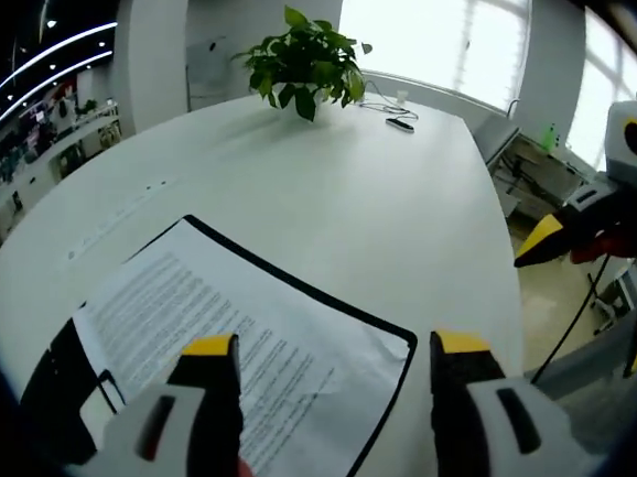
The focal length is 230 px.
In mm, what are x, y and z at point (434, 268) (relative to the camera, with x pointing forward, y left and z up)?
(247, -135, -36)

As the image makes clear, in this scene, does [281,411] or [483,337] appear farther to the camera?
[483,337]

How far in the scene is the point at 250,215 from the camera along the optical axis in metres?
0.301

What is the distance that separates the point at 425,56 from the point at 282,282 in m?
2.270

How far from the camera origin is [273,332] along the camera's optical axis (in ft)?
0.575

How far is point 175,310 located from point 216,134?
1.767 ft

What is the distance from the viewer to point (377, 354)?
0.162 metres

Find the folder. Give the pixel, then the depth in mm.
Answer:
(245, 329), 175 mm

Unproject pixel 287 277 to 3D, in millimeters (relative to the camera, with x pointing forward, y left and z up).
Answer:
(229, 32, -39)

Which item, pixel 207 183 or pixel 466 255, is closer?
pixel 466 255

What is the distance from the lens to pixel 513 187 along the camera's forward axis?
1479 millimetres

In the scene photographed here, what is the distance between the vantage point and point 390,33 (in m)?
1.410

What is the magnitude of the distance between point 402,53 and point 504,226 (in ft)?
6.798

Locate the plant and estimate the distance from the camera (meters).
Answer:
(304, 69), 0.509 meters

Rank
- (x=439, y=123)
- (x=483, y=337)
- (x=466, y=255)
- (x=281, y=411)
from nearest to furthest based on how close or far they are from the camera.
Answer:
(x=281, y=411) < (x=483, y=337) < (x=466, y=255) < (x=439, y=123)

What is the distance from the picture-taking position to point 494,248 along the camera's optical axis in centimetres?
27.5

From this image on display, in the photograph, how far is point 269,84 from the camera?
1.696 feet

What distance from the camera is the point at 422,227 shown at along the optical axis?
30.1 centimetres

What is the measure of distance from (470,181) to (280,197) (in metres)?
0.420
